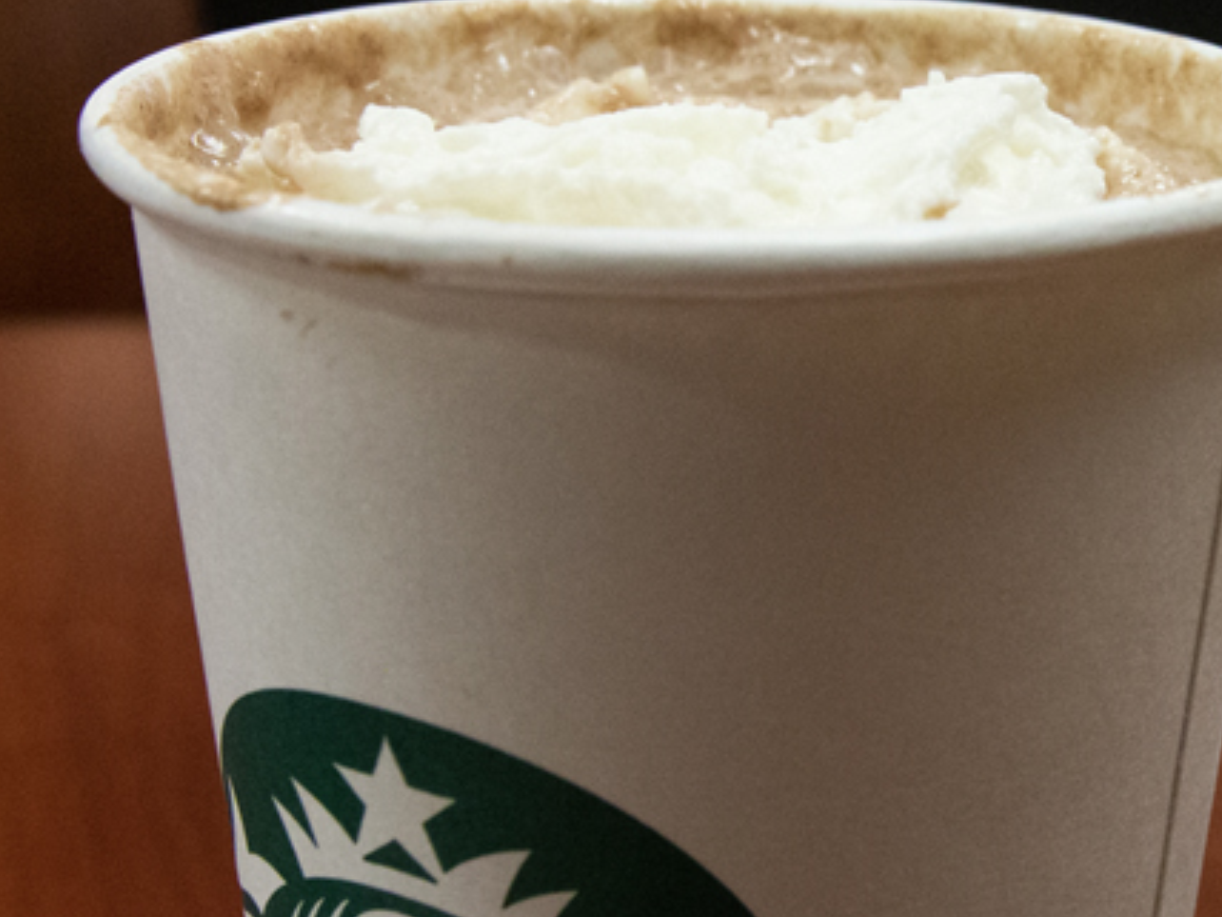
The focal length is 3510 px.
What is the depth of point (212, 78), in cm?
28.7
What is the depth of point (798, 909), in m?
0.261
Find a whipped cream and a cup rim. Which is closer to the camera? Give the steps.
Whipped cream: at (718, 158), depth ~ 27.5 cm
Cup rim: at (723, 247), depth ~ 23.4 cm
Compare the depths: 23.4 < 27.5
Closer: cup rim
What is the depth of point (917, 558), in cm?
25.2
